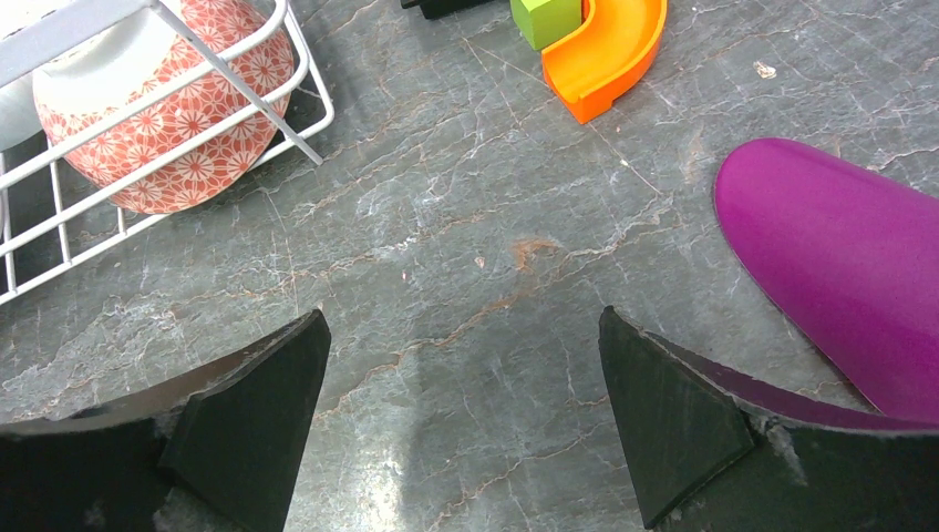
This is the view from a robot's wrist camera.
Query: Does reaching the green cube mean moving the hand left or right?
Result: I'm going with right.
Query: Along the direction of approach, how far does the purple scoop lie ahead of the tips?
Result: I'd say 22 mm.
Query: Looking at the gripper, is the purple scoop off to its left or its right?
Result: Looks like right.
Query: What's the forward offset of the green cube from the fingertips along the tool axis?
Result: The green cube is 140 mm ahead.
